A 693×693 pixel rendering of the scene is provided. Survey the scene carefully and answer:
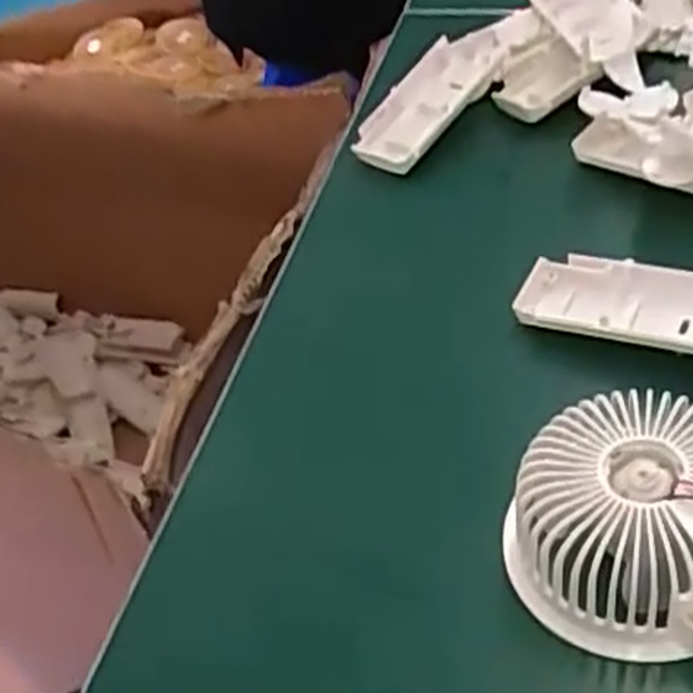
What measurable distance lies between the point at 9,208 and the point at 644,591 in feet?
2.924

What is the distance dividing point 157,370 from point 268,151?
18.33 inches

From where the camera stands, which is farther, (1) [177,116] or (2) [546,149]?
(1) [177,116]

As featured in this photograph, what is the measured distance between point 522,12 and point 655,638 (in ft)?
1.223

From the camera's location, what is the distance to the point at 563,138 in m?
0.496

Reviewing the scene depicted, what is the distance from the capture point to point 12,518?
0.582 m

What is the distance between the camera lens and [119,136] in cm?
86.2

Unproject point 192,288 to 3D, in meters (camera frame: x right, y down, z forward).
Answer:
(-0.150, -0.056, 1.022)

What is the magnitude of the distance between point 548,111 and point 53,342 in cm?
74.5

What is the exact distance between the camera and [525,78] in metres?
0.530

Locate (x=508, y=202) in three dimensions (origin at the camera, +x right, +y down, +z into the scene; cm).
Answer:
(7.9, -7.0, 48.8)

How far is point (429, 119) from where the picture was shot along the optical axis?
521 mm

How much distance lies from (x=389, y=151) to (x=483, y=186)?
0.051 m

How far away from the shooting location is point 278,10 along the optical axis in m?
0.998

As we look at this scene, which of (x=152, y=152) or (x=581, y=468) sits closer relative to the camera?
(x=581, y=468)

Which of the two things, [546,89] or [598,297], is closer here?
[598,297]

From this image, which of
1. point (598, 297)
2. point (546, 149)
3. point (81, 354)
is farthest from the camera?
point (81, 354)

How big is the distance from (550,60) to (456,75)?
0.052 metres

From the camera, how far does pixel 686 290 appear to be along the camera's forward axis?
1.304 feet

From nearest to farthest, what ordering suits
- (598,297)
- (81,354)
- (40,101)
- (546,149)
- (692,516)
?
(692,516), (598,297), (546,149), (40,101), (81,354)

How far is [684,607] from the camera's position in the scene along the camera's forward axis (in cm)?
29.0

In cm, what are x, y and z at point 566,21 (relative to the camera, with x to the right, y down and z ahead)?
(11.6, -17.1, 52.8)

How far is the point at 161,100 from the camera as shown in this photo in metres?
0.796
